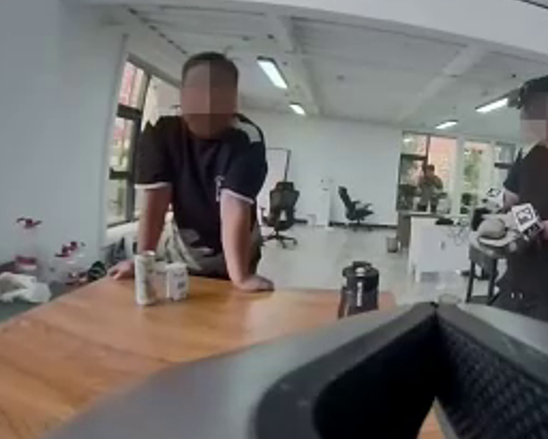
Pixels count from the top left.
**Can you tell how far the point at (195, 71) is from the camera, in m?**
1.08m.

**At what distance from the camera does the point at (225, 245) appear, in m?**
1.21m.

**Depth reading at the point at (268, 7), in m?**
2.27m.

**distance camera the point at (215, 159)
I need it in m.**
1.22m.

